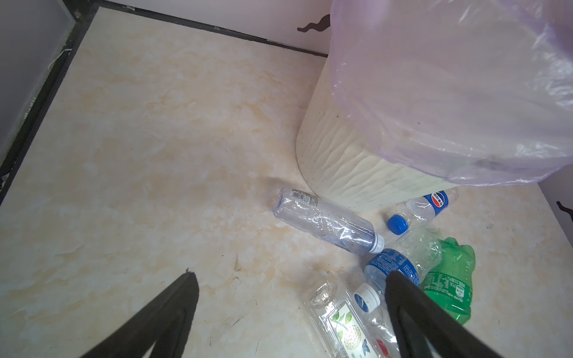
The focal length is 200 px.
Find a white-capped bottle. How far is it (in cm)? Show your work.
Location: (305, 211)
Edge pixels: (277, 199), (383, 246)
Size in the image = √((383 - 277)² + (246 - 199)²) = 116 px
Real size ≈ 18.4 cm
Depth = focal length × real size / size in the image = 200 × 18.4 / 116 = 31.7 cm
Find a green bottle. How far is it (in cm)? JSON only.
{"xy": [446, 285], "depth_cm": 31.4}
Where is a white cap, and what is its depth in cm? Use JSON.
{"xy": [367, 297], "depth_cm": 28.1}
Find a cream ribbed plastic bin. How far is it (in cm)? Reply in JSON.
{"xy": [357, 180], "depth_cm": 26.0}
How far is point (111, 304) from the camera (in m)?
0.24
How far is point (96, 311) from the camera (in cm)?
23.4
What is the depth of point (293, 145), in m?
0.39
